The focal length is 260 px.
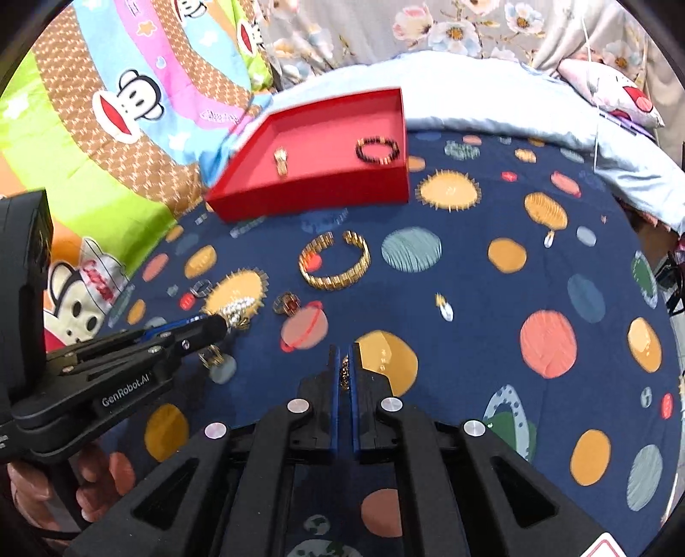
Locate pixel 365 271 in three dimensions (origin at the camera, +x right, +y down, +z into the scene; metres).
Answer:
(0.017, -0.014, 0.209)

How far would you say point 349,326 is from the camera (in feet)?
0.60

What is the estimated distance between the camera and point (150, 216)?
0.35 metres

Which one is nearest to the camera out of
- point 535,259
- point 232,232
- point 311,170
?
point 535,259

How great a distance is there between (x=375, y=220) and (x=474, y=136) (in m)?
0.27

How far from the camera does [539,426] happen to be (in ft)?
0.34

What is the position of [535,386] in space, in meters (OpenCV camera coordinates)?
(0.114, 0.058, 0.120)

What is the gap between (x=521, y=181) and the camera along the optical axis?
0.24 meters

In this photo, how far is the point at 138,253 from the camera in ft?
1.12

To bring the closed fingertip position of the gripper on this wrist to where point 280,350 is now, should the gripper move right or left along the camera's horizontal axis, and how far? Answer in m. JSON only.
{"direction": "left", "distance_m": 0.047}

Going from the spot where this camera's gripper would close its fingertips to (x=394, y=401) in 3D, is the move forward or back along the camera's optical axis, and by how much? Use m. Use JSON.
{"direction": "back", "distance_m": 0.050}

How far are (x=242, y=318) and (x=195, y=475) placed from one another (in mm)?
168

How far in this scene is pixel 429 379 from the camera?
0.473 feet

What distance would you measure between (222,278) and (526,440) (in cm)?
28.4

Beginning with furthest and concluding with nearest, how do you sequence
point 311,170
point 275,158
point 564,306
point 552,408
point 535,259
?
point 275,158, point 311,170, point 535,259, point 564,306, point 552,408

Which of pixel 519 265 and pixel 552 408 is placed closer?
pixel 552 408

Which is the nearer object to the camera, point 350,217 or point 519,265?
point 519,265

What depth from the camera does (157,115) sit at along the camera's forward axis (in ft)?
1.33

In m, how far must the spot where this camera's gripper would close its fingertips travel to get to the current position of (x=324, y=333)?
0.06

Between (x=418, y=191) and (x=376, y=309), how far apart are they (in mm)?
150

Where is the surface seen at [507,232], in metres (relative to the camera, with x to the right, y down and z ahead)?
(0.143, -0.049, 0.198)

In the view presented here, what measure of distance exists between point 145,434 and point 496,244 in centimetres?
34.1

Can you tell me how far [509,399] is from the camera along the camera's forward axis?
12.2 cm

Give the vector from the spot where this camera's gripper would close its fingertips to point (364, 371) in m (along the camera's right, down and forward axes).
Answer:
(0.007, -0.004, -0.030)

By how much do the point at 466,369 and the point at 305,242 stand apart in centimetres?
17.9

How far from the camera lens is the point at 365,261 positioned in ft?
0.69

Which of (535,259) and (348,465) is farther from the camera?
(535,259)
